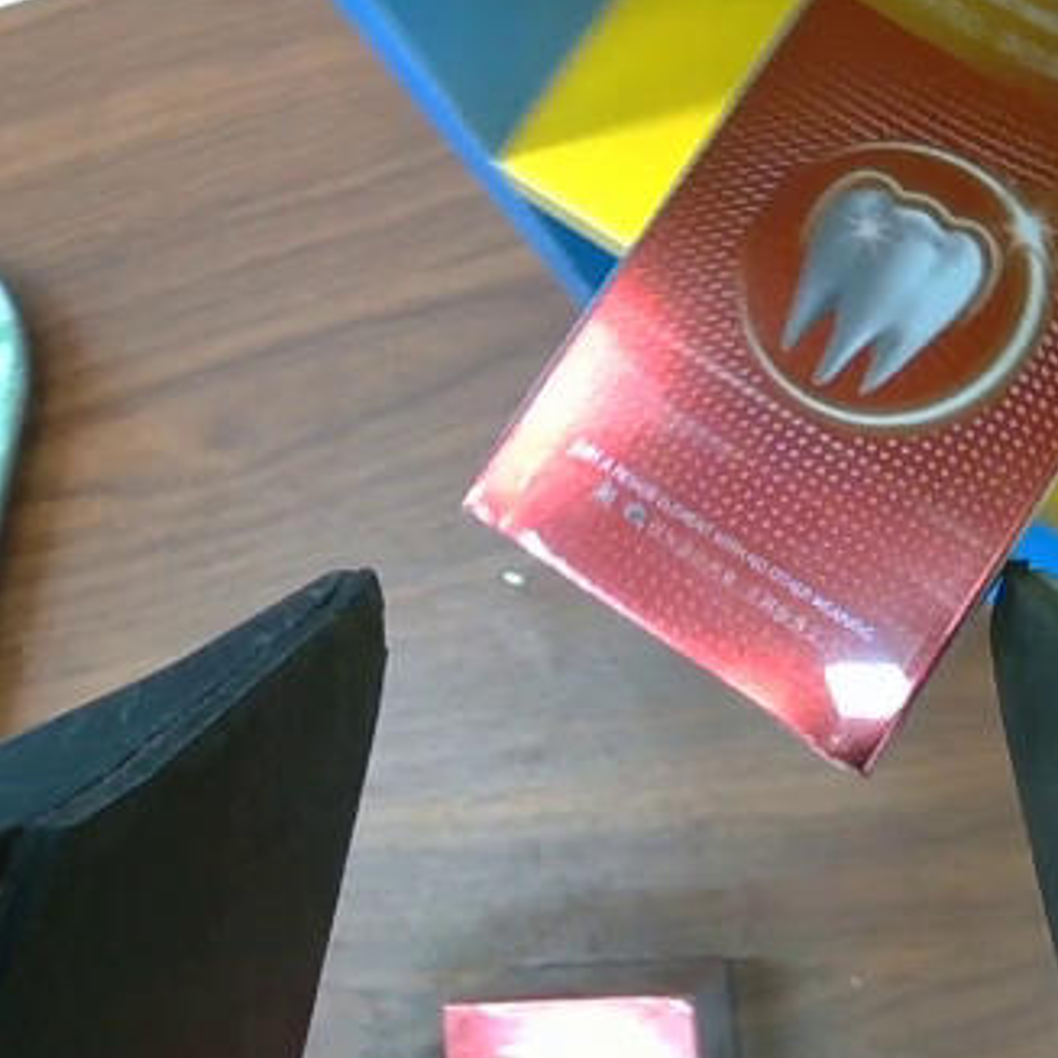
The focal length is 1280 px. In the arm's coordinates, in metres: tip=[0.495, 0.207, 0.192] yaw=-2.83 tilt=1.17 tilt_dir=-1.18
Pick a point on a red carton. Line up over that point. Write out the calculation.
Red carton: pixel (816, 406)
Going straight down, the gripper lands at: (683, 596)
Gap right in the picture ≈ 0.017 m
Gap up in the picture ≈ 0.021 m
Picture right, in the arm's axes = (cos(yaw), sin(yaw)) = (cos(-2.83), sin(-2.83)) = (-0.952, -0.307)
Picture up, in the arm's axes = (-sin(yaw), cos(yaw)) = (0.307, -0.952)
Move = gap right × picture right + gap up × picture up = 0.017 × (-0.952, -0.307) + 0.021 × (0.307, -0.952) = (-0.010, -0.025) m
New position = tip + move = (0.495, 0.207) + (-0.010, -0.025) = (0.485, 0.182) m
Length of the move = √((-0.010)² + (-0.025)²) = 0.027 m
Lined up to begin with (within 0.02 m)? 0.027 ≥ 0.02, so no
